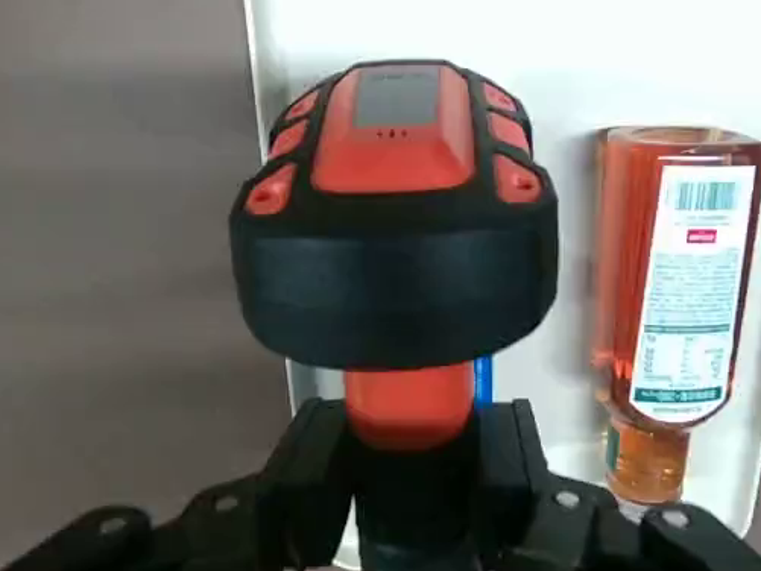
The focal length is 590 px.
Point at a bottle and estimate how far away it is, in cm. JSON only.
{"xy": [678, 186], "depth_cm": 23.0}
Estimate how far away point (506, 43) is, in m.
0.27
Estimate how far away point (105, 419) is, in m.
0.33
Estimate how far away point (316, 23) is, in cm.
26.6
